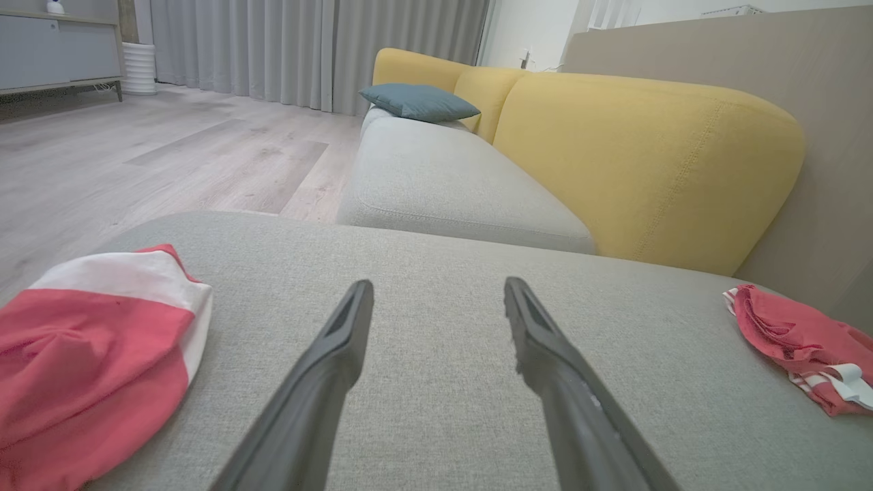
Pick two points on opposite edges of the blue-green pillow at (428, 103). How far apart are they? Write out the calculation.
Actual span ≈ 64.7 cm
Edges: (360, 91), (479, 113)
Apparent span = sqrt((479 - 360)^2 + (113 - 91)^2) = 121 px
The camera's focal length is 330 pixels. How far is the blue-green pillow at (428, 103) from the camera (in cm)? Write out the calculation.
Distance = focal length * actual span / apparent span = 330 * 64.7 / 121 = 176.5 cm
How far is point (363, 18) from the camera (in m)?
3.090
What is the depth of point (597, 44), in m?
1.435
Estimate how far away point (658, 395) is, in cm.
27.2
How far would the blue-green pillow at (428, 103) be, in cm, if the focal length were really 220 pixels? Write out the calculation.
Distance = focal length * actual span / apparent span = 220 * 64.7 / 121 = 117.6 cm
